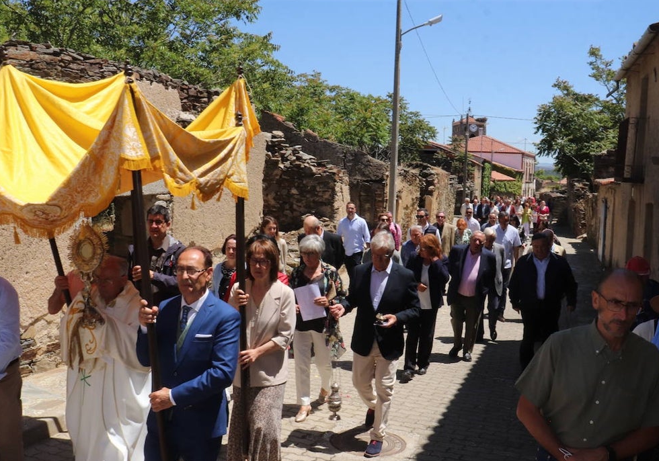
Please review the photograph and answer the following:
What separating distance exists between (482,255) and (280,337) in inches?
208

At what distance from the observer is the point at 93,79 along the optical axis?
9.26m

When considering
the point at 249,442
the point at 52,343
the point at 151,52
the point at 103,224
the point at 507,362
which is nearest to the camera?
the point at 249,442

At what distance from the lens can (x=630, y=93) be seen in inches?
659

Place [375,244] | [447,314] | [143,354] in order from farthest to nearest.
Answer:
[447,314] > [375,244] > [143,354]

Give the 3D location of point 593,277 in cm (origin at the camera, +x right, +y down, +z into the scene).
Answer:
(725, 131, 1939)

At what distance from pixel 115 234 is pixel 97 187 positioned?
5.39m

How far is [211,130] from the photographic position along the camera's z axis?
5039mm

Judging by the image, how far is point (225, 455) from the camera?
595cm

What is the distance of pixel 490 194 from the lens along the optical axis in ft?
212

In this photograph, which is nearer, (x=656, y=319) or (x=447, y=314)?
(x=656, y=319)

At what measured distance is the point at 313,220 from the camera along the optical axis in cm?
914

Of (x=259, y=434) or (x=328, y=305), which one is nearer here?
(x=259, y=434)

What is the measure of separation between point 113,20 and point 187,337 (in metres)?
22.8

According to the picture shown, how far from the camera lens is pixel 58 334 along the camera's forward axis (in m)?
8.10

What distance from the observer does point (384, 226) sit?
12054 millimetres

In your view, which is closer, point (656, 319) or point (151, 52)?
point (656, 319)

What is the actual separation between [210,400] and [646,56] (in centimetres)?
1346

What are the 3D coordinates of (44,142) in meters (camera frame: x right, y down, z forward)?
(-1.99, -0.61, 4.79)

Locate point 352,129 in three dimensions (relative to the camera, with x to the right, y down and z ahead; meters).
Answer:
(1.47, -6.68, 45.95)

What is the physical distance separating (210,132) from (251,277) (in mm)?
1158

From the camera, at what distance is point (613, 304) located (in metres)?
3.18

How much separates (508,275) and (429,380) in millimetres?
5792
